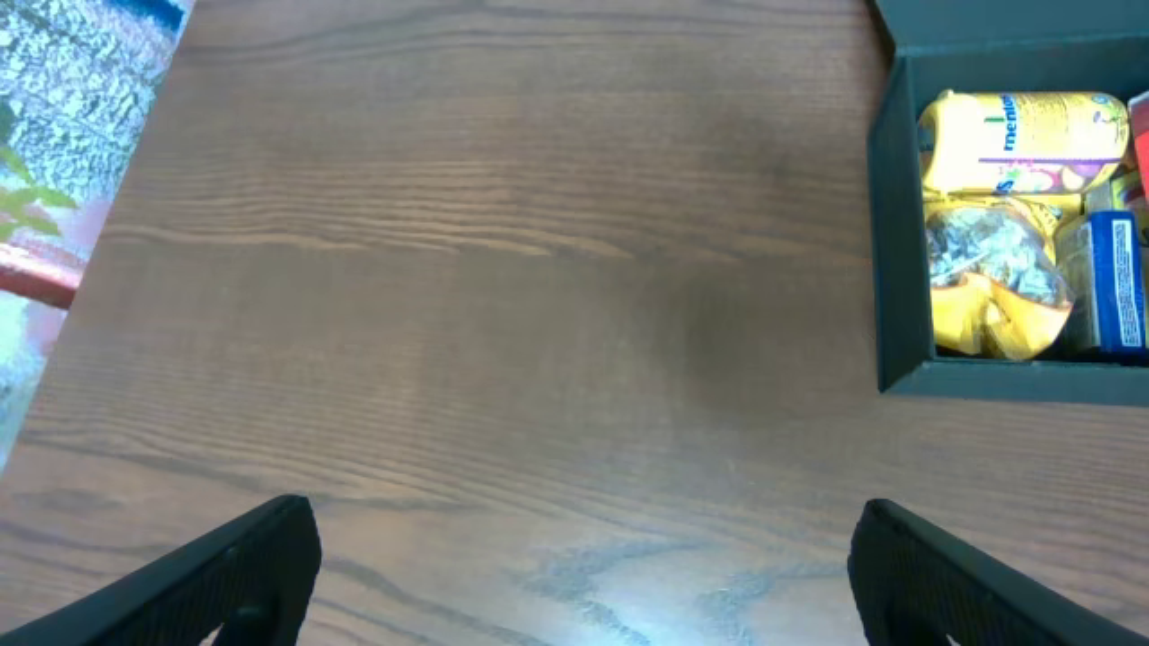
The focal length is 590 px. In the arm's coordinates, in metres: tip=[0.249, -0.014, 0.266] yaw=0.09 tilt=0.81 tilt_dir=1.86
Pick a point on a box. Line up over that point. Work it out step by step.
Box: pixel (975, 45)
Spot straight below the gripper: (672, 527)
Offset right in the picture ≈ 0.181 m
Offset up in the picture ≈ 0.251 m
Picture right, in the arm's axes = (cos(yaw), sin(yaw)) = (cos(0.09), sin(0.09)) = (0.996, 0.090)
Picture up, in the arm's axes = (-sin(yaw), cos(yaw)) = (-0.090, 0.996)
Move = offset right × picture right + offset up × picture up = 0.181 × (0.996, 0.090) + 0.251 × (-0.090, 0.996) = (0.158, 0.266) m
New position = tip + move = (0.249, -0.014) + (0.158, 0.266) = (0.407, 0.252) m
Distance to move = √(0.158² + 0.266²) = 0.309 m
Lined up already (within 0.02 m)? 0.309 ≥ 0.02, so no
